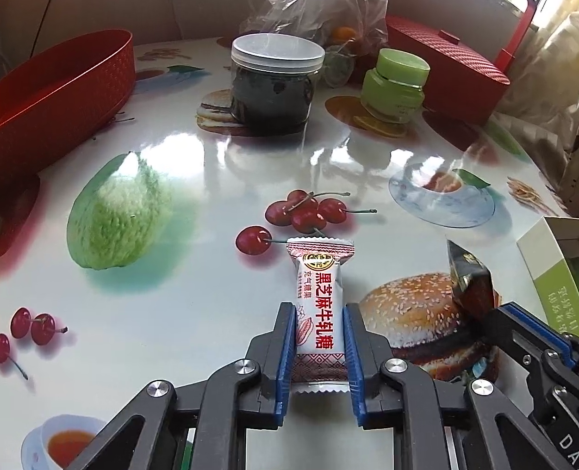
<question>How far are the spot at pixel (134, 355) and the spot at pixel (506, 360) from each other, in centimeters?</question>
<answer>20</answer>
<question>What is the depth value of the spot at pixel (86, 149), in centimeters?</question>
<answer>18</answer>
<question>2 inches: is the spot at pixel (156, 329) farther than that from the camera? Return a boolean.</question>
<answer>True</answer>
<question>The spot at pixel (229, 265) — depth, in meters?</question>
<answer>0.14</answer>
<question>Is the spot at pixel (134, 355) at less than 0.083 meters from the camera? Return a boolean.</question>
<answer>False</answer>
